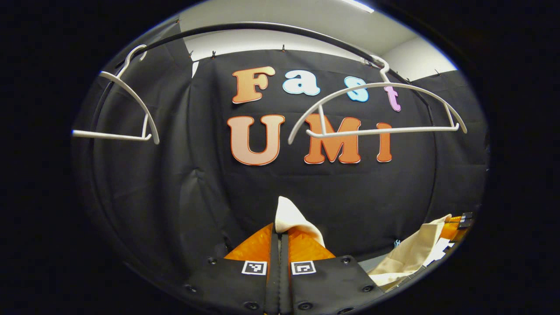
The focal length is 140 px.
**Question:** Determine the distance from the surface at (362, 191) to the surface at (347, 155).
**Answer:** 28.8 cm

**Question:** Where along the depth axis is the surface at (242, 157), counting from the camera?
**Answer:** 73.8 cm

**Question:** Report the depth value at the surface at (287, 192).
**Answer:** 73.6 cm

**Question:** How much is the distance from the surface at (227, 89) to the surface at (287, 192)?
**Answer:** 80.6 cm

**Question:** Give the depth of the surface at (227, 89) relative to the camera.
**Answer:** 75.6 cm

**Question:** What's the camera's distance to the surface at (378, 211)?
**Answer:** 73.1 cm

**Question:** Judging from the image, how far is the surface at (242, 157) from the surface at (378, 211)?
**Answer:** 99.1 cm

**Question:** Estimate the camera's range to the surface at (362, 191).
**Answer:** 73.5 cm

